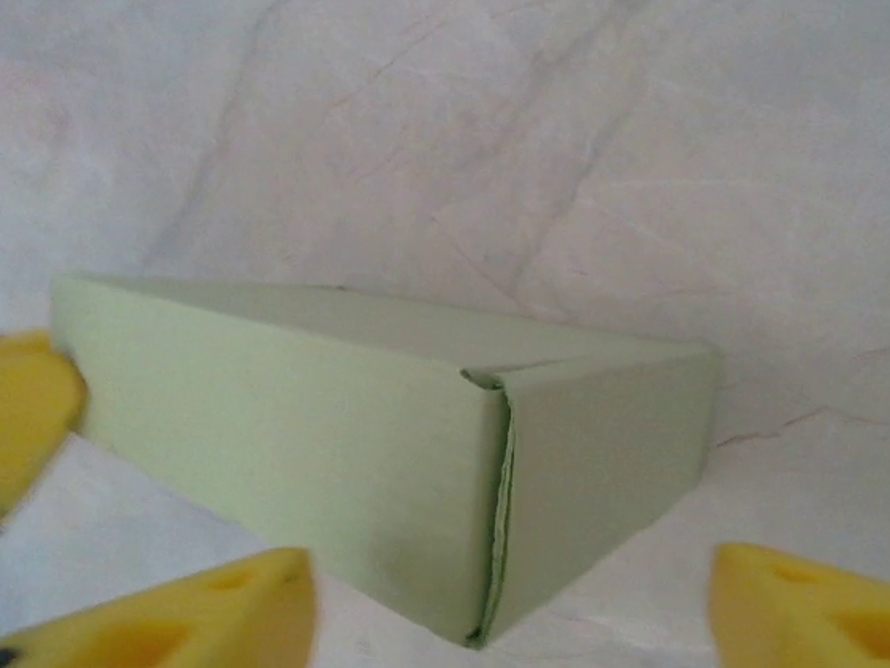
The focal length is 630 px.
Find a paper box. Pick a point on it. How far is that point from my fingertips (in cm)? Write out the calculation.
Where the fingertips would meet: at (510, 578), depth ≈ 9.3 cm
Paper box: at (456, 459), depth ≈ 8.8 cm
Ahead = object depth - fingertip depth = 8.8 - 9.3 = -0.5 cm
Right of the fingertips ≈ -0.8 cm
Down from the fingertips ≈ -1.9 cm
Distance = sqrt(ahead^2 + right^2 + down^2) = sqrt((-0.5)^2 + (-0.8)^2 + (-1.9)^2) = 2.1 cm
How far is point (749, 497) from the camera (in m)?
0.16
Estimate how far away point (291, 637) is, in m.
0.09
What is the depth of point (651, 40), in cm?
17.0
